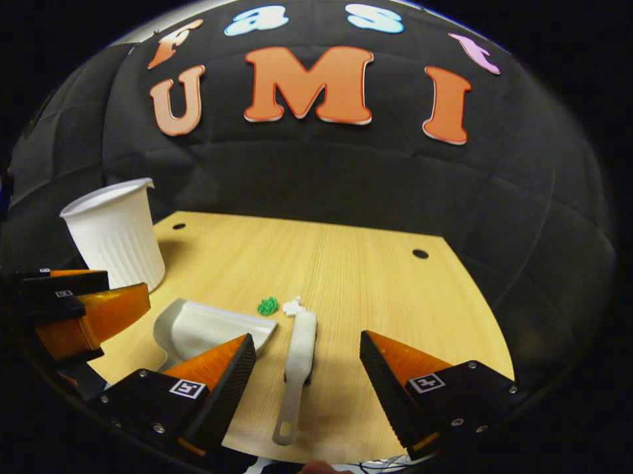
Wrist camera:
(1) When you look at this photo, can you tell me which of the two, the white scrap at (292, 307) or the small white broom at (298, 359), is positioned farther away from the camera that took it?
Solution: white scrap
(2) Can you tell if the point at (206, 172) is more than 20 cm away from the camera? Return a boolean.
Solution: True
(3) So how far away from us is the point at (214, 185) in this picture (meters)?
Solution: 0.608
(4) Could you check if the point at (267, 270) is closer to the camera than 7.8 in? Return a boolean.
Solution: False
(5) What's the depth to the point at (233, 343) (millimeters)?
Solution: 120
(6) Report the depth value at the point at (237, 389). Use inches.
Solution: 3.3
